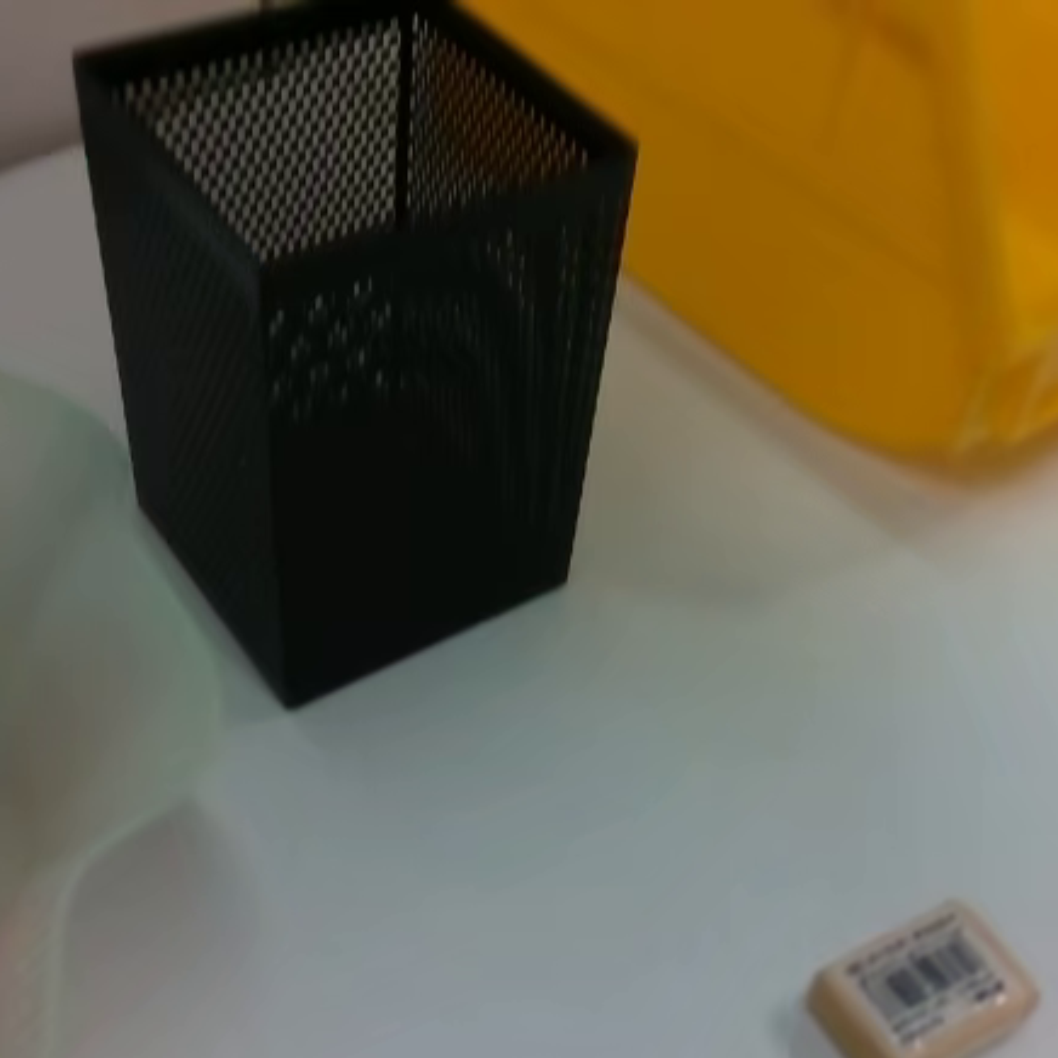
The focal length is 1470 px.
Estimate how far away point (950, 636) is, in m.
0.336
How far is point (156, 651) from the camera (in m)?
0.245
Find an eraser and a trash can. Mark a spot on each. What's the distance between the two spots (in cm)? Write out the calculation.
Eraser: pixel (918, 1000), depth: about 25.8 cm
Trash can: pixel (319, 498), depth: about 26.8 cm
Offset in the image plane: about 13.7 cm
Depth offset = 26.8 - 25.8 = 1.0 cm
Total distance = sqrt(offset in the image plane^2 + depth offset^2) = sqrt(13.7^2 + 1.0^2) = 13.7 cm
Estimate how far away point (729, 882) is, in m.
0.288
